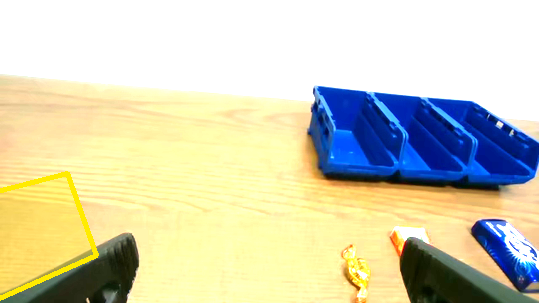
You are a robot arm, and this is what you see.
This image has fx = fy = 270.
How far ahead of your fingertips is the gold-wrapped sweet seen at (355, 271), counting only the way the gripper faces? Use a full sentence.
For the fingertips to be even with the gold-wrapped sweet seen at (355, 271), the arm must advance 11.8cm.
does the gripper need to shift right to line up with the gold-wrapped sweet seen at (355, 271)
yes
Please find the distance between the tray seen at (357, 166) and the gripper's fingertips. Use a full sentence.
The straight-line distance between the gripper tips and the tray seen at (357, 166) is 30.2cm.
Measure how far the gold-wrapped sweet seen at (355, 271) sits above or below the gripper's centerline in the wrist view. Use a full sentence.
On the wrist cam picture, the gold-wrapped sweet seen at (355, 271) is away from where the fingers aim, vertically, by 14.5cm down.
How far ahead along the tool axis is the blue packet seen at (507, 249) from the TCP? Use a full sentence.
Moving straight along its axis, the tool tip reaches the level of the blue packet seen at (507, 249) after 15.4cm.
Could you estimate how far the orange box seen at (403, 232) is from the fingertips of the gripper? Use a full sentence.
Right now, the orange box seen at (403, 232) is 26.9cm from the gripper tips.
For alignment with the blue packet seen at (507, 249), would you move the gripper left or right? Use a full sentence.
With the gripper as reference, the blue packet seen at (507, 249) sits to the right.
